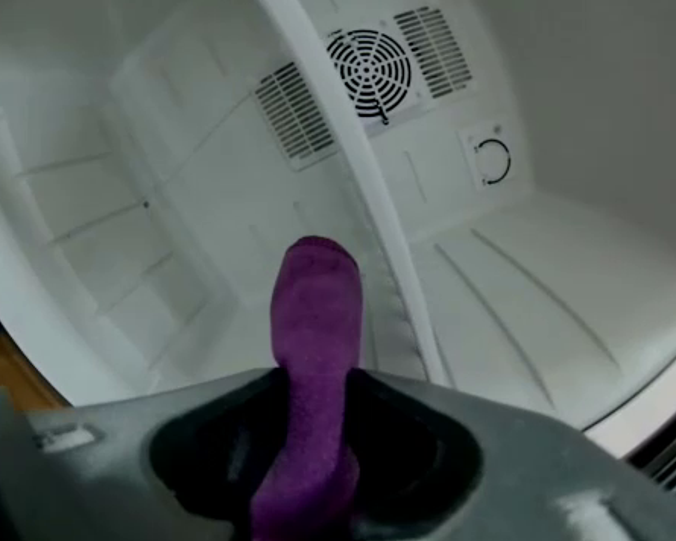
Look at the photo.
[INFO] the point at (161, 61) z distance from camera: 14.5 cm
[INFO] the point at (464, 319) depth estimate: 13.4 cm
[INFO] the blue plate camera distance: No blue plate in view
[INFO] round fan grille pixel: (377, 69)
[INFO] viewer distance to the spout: Spout not found
